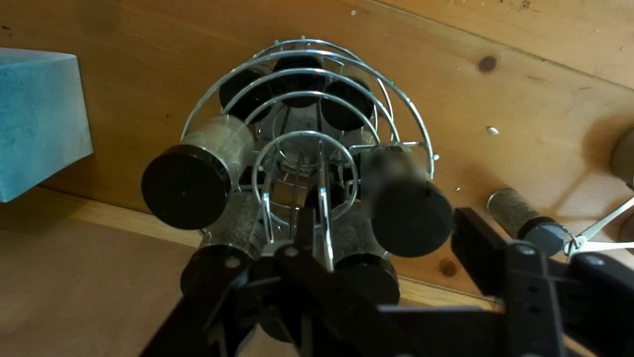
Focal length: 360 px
Comparing point 136,150 and point 35,289, the more distant object is point 136,150.
The 3D distance between point 445,48 and point 223,130 comes to 25.9 centimeters.
Taking point 68,46 as the reference, point 610,230 is farther away by 9.8 centimeters.
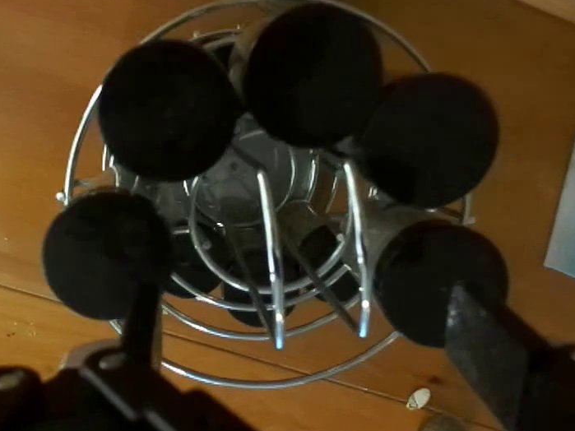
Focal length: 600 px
Comparing point 428,332 and point 531,247, the more distant object is point 531,247.
The 3D distance between point 12,343 and point 531,247 comes to 38.3 centimeters.
Taking point 13,63 as the reference, point 450,367 is farther away by 11.2 centimeters.
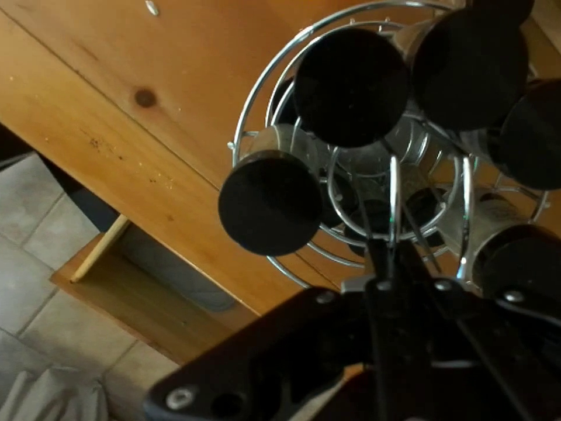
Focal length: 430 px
Comparing point 480,63 and point 7,366, the more distant object is point 7,366.
The 3D distance between point 36,400 and point 79,174 comes to 124.2 centimeters.
Taking point 533,359 as the reference, point 380,307 is farther away by 2.4 centimeters.
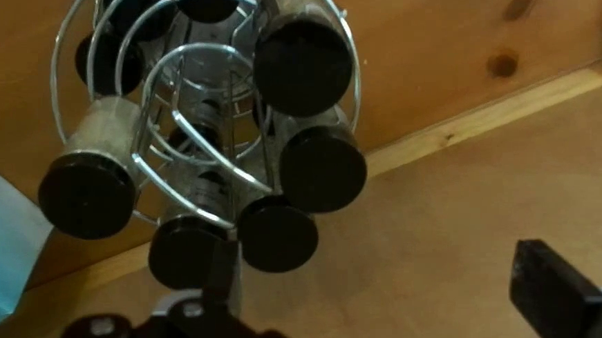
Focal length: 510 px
Comparing point 228,200 and point 381,86, the more distant object is point 381,86.
The 3D distance between point 381,86 and point 25,30 comes to 30.4 centimeters.
Taking point 247,230 as the reference, point 26,324 is farther away by 21.4 centimeters.
